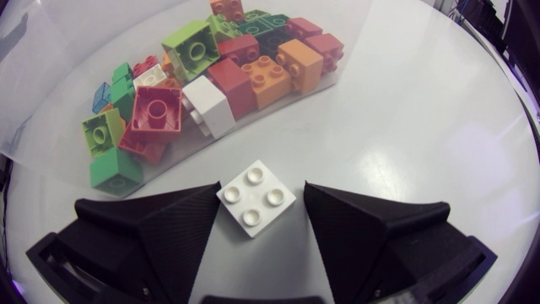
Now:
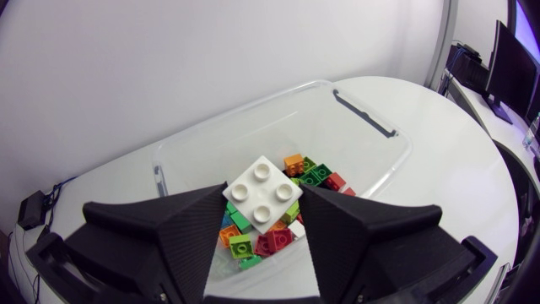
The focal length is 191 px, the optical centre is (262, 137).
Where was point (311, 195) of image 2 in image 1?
on the gripper
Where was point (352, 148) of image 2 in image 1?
out of view
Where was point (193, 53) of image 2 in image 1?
out of view
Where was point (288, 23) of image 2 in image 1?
out of view
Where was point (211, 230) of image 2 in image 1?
on the gripper
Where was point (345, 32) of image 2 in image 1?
out of view
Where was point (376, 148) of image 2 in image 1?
out of view
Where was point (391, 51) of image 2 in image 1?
out of view
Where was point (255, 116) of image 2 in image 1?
out of view
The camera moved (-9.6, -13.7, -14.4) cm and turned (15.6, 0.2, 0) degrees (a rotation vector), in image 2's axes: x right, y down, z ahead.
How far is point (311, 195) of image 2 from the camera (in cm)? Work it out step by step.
Match in image 1: it moves with the camera, so can't triangulate
Depth ≈ 8.7 cm
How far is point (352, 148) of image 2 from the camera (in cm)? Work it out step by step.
Match in image 1: out of view, so can't triangulate
Depth ≈ 29.4 cm
